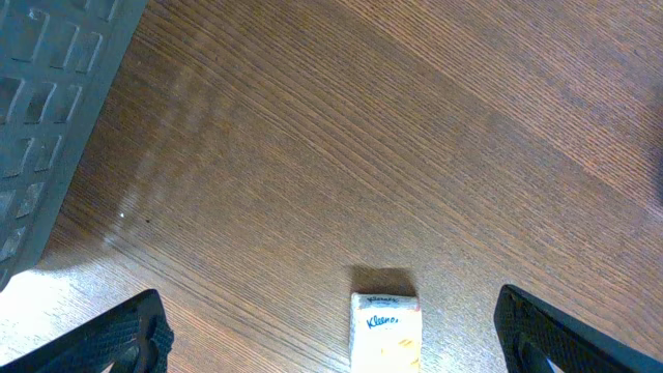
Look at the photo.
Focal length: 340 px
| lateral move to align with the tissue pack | 0.04 metres to the right |
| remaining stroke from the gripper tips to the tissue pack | 0.11 metres |
